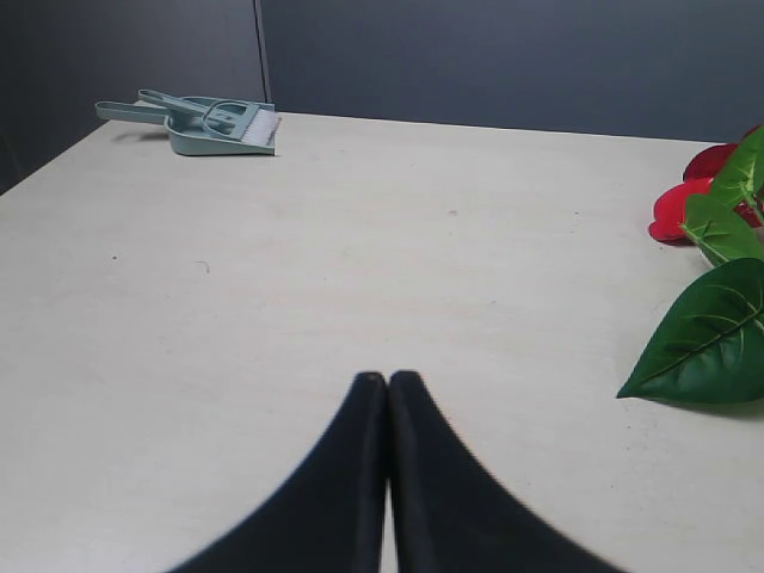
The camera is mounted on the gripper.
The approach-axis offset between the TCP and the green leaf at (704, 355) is 19.0 cm.
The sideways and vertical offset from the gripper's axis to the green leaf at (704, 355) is 17.9 cm to the right and 9.4 cm down.
